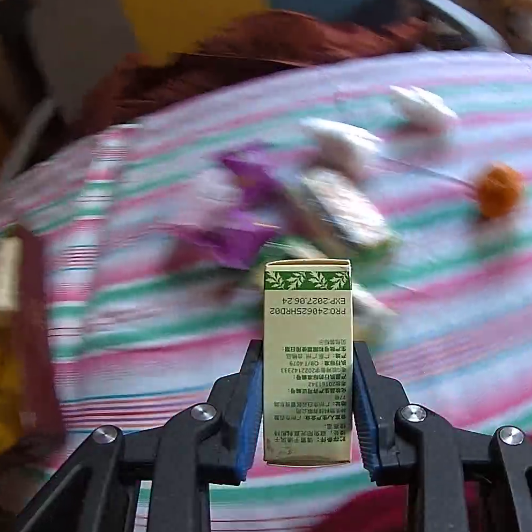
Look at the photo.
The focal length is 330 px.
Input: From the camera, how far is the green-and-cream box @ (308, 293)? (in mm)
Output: approximately 109 mm
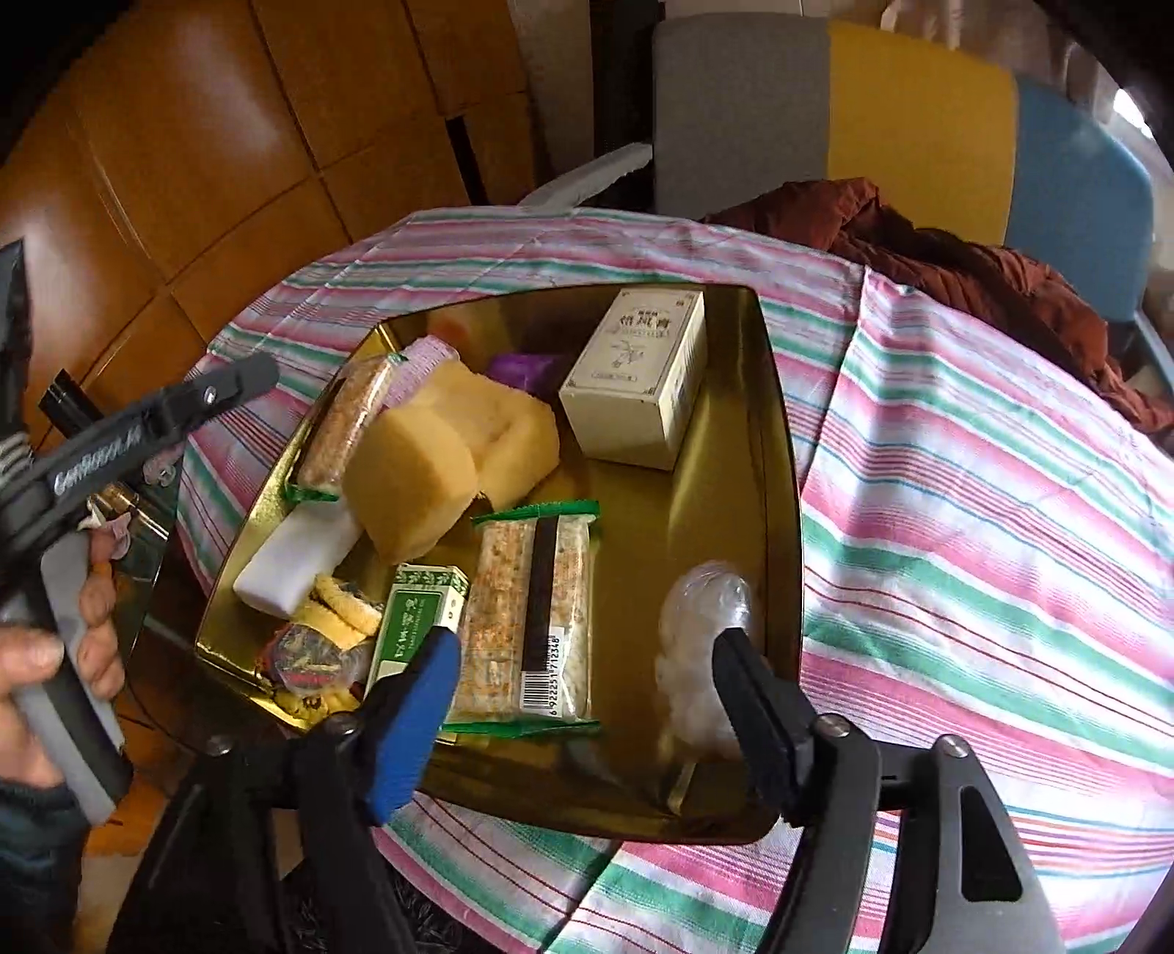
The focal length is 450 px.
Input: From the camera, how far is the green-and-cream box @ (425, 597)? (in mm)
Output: approximately 176 mm
